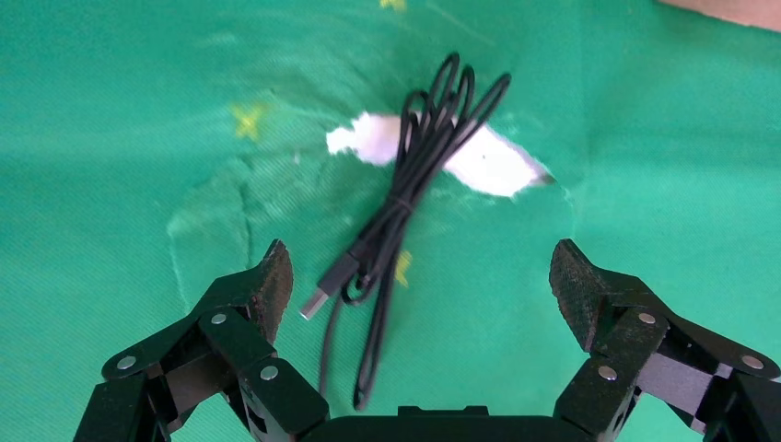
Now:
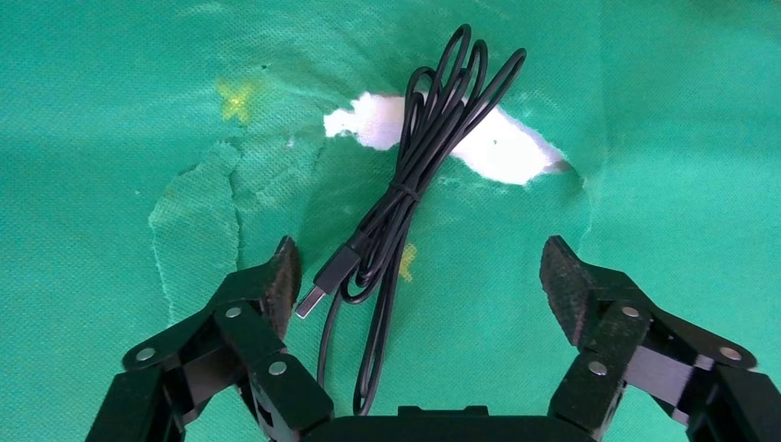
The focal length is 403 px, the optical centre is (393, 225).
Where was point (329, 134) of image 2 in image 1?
[331, 151]
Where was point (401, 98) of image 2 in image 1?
[396, 118]
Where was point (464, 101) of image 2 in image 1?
[454, 121]
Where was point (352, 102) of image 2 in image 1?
[352, 121]
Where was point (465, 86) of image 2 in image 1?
[455, 106]
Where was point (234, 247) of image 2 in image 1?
[244, 253]
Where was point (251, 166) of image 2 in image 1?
[260, 179]
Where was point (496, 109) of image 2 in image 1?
[485, 127]
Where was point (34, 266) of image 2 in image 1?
[64, 270]
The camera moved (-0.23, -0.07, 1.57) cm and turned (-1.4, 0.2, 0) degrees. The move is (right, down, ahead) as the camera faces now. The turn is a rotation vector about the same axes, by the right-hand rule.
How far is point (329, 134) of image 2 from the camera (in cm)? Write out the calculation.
Match in image 1: (331, 151)
Lens distortion: small
Corrected for the turn = (331, 151) rotated by (1.4, -0.2, 0) degrees = (329, 141)
Parallax in y = 141 - 134 = 7 px, too small to triangulate
Estimated depth ≈ 16.5 cm
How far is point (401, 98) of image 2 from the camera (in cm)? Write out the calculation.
Match in image 1: (396, 118)
Lens distortion: small
Corrected for the turn = (396, 118) rotated by (1.4, -0.2, 0) degrees = (395, 107)
Parallax in y = 107 - 98 = 9 px, too small to triangulate
Estimated depth ≈ 16.8 cm
